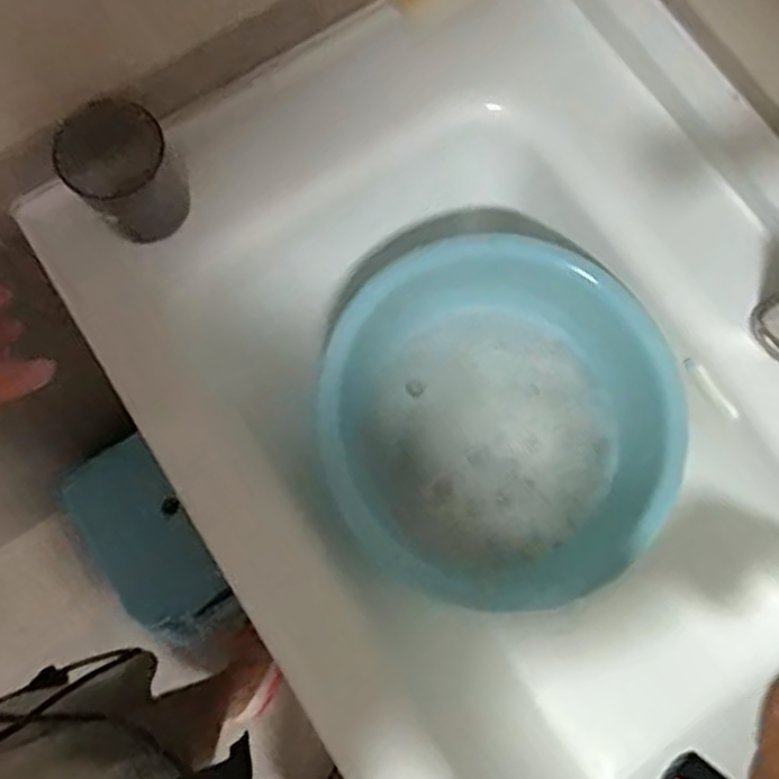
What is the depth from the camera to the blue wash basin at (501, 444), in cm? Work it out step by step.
Opposite edges: (501, 230), (501, 614)
Physical size across the view ≈ 30.4 cm
Size in the image = 614 − 230 = 384 px
Focal length ≈ 840 px
Distance = focal length × physical size / size in the image = 840 × 30.4 / 384 = 66.5 cm
